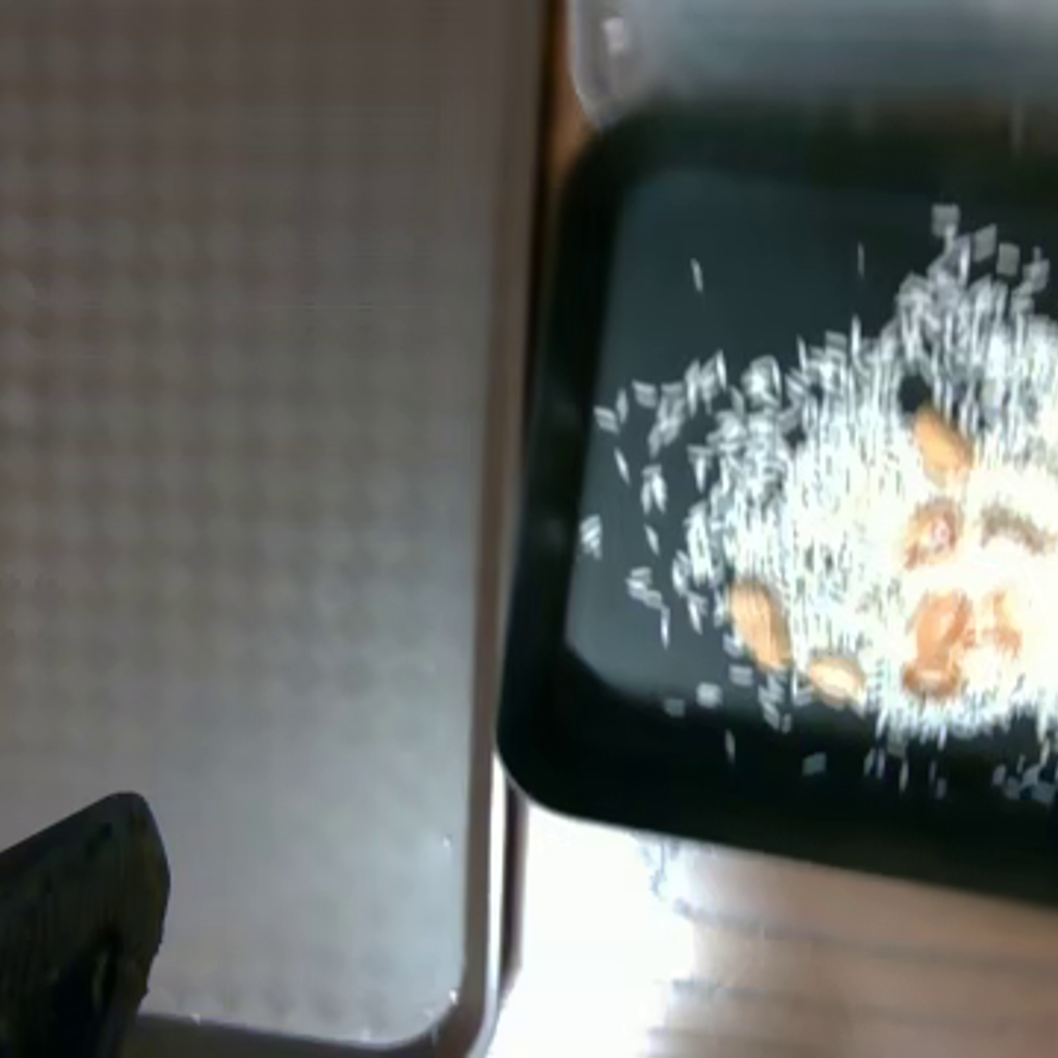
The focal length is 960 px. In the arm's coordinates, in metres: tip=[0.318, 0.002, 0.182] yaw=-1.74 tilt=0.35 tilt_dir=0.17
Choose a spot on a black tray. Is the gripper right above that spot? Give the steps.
Black tray: pixel (750, 192)
Spot straight below the gripper: (694, 577)
Error right in the image ≈ 0.015 m
Error up in the image ≈ 0.109 m
Image right, in the arm's axes = (cos(yaw), sin(yaw)) = (cos(-1.74), sin(-1.74)) = (-0.168, -0.986)
Image up, in the arm's axes = (-sin(yaw), cos(yaw)) = (0.986, -0.168)
Move = error right * image right + error up * image up = 0.015 * (-0.168, -0.986) + 0.109 * (0.986, -0.168) = (0.105, -0.033) m
New position = tip + move = (0.318, 0.002) + (0.105, -0.033) = (0.423, -0.031) m
Length of the move = sqrt(0.105^2 + (-0.033)^2) = 0.110 m
Lined up (within 0.02 m)? 0.110 >= 0.02, so no
